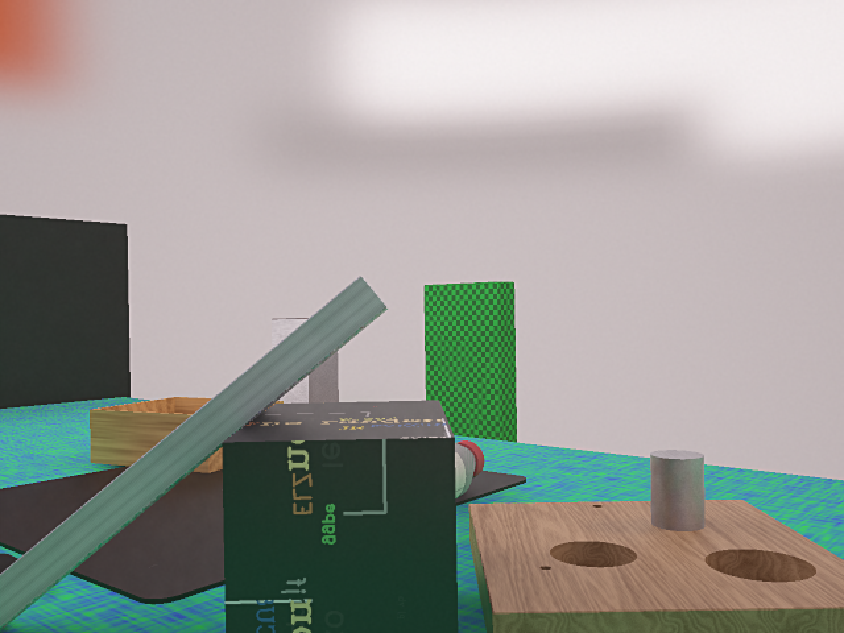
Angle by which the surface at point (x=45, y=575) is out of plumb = 0°
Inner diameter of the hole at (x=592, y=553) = 4 centimeters
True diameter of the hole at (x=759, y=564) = 5 centimeters
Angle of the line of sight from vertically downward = 90°
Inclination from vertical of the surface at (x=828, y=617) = 0°
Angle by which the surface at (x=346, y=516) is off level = 90°
